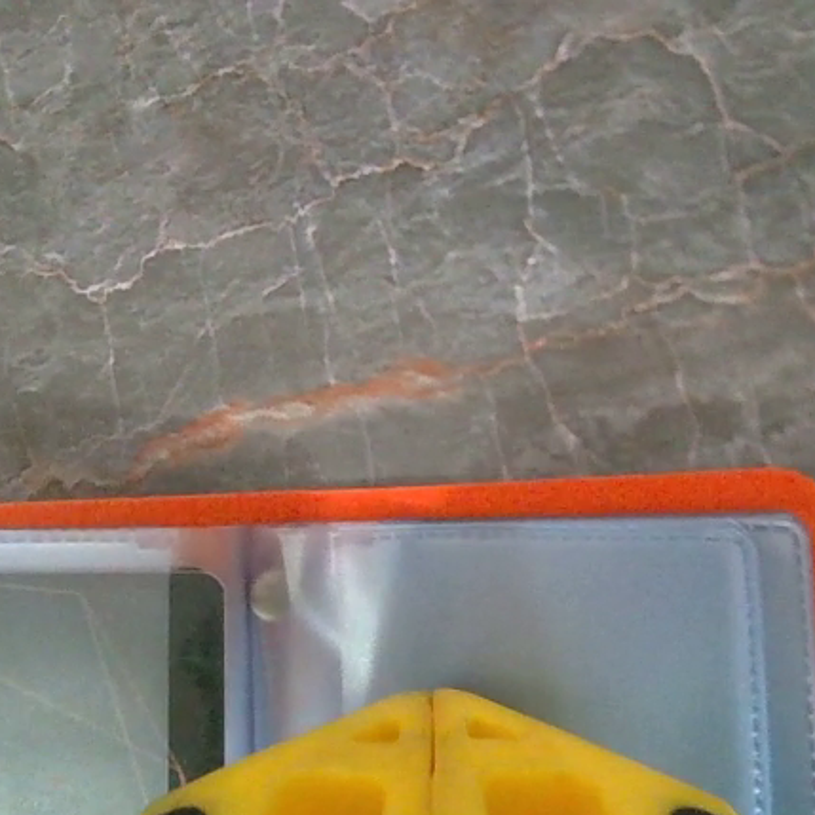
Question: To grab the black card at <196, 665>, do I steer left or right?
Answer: Left, I think.

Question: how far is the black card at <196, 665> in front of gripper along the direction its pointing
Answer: 0.3 in along the approach axis.

